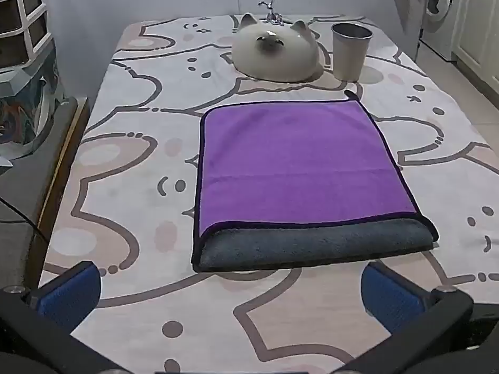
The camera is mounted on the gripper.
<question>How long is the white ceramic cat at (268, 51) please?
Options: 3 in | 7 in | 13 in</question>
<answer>7 in</answer>
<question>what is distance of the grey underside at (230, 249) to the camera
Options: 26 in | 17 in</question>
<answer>17 in</answer>
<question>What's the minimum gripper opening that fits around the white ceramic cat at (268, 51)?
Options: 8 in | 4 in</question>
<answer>4 in</answer>
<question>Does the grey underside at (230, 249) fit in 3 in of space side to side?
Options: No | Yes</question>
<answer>Yes</answer>
